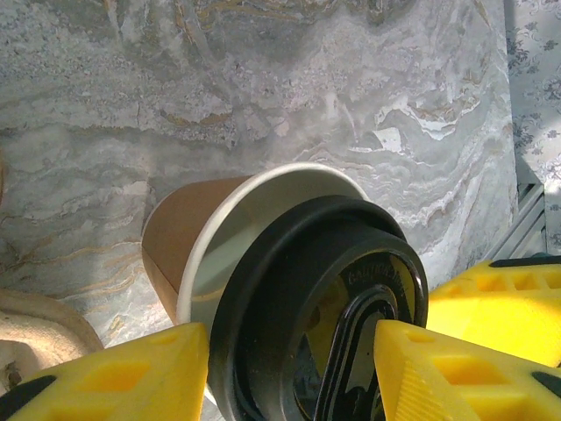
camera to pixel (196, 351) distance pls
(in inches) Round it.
Around 3 inches.
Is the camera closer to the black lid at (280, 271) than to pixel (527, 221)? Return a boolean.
True
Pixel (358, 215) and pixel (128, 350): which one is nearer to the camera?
The nearer one is pixel (128, 350).
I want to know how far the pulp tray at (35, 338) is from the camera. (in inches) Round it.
4 inches from the camera.
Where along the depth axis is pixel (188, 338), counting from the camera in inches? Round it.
The camera is 3 inches from pixel (188, 338).
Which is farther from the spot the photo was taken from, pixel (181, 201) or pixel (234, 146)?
Pixel (234, 146) is deeper.
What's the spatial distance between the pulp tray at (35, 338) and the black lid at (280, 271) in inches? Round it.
Roughly 3 inches.
